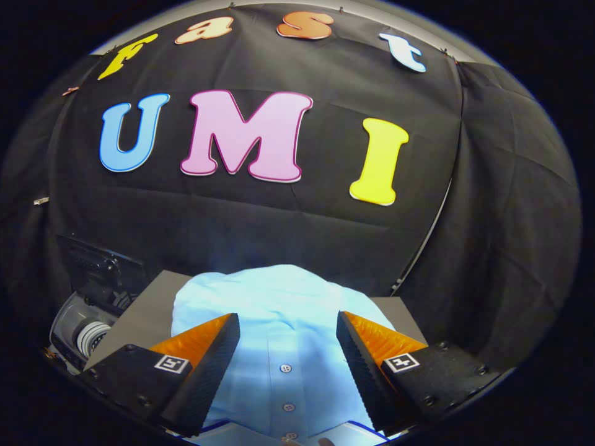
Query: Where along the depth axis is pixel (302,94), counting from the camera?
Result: Approx. 18.5 in
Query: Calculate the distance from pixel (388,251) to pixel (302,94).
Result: Approx. 25.5 in
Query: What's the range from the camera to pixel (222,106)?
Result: Approx. 18.3 in
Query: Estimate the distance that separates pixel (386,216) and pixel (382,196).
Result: Approx. 3.1 in
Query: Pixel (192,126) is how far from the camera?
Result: Approx. 18.7 in
